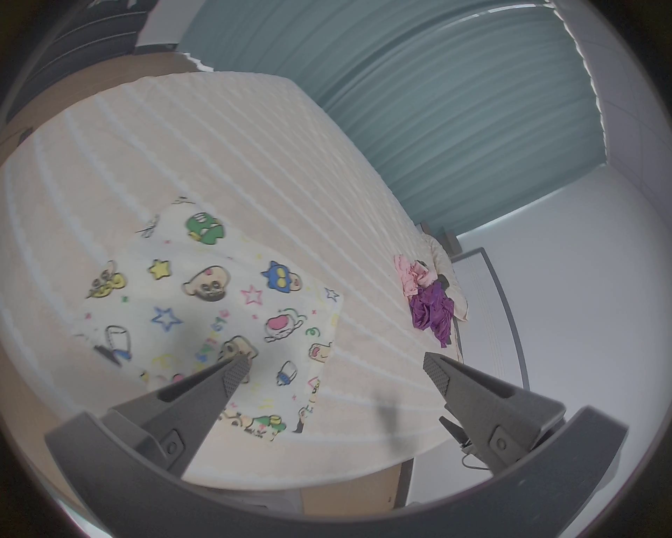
Not the pixel distance, the real one: how far is the point at (390, 219) from the point at (424, 175)? (Unit: millimetres) Use a full sentence. -> As the crow flies, the point at (390, 219) to the point at (424, 175) is 873 millimeters.
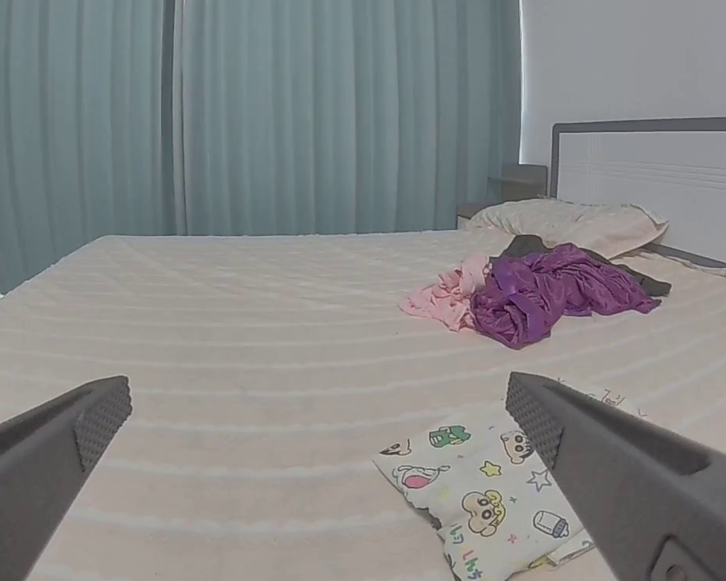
Not the pixel distance, the real one: how far is the point at (585, 14) from the point at (505, 53)? (Unit: millimetres) Use a full sentence. -> As the crow flies, the point at (585, 14) to the point at (505, 53) is 520 millimeters.
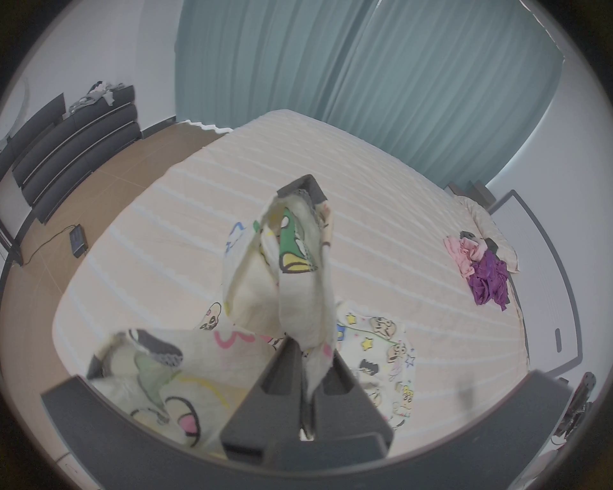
Not the pixel distance, the real one: how far is the point at (446, 243) from the point at (454, 198)? (Unit: millimetres) Use a full sentence. -> As the crow flies, the point at (446, 243) to the point at (454, 198) is 919 millimeters.
